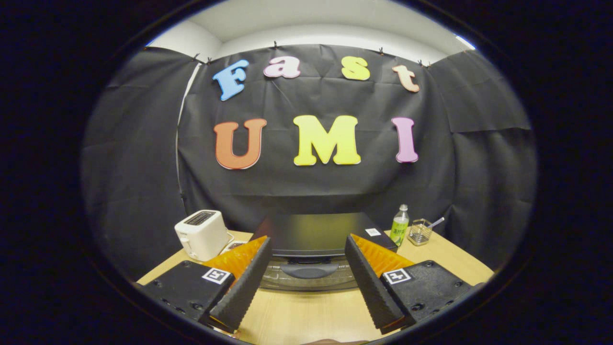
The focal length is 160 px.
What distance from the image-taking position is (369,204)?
31.16 inches

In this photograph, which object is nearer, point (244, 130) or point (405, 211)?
point (405, 211)

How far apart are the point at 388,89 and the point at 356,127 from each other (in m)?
0.468

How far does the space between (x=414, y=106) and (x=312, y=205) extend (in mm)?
1007

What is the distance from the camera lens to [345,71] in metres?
0.812

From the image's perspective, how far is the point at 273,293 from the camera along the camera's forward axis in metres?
0.305

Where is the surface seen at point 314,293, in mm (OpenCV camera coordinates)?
(12, 351, 307)

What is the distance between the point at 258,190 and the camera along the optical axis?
0.775m

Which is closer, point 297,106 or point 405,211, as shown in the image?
point 405,211

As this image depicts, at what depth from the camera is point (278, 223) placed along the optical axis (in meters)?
0.422

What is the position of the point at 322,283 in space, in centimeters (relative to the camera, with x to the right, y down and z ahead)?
(2.9, 28.6, 29.2)

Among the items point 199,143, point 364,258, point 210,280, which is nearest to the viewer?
point 210,280

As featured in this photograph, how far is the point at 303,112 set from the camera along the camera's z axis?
810mm

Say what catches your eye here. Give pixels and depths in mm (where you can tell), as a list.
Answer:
- wooden table [306,311]
- green-labelled bottle [399,226]: 469 mm
- black toaster oven [316,235]: 351 mm
- white slot toaster [201,234]: 386 mm
- dark handle [309,272]: 233 mm
- clear glass [420,232]

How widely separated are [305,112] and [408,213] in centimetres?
91.3

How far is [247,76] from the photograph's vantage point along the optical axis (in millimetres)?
789

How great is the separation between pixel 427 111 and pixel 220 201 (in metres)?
1.509

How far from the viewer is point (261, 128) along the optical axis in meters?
0.785
